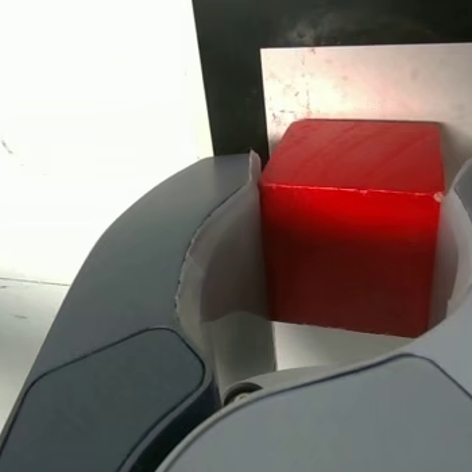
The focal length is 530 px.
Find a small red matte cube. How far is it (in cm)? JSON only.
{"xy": [352, 188], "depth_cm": 11.1}
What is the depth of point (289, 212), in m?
0.117
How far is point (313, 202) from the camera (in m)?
0.115
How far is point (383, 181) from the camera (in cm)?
11.3
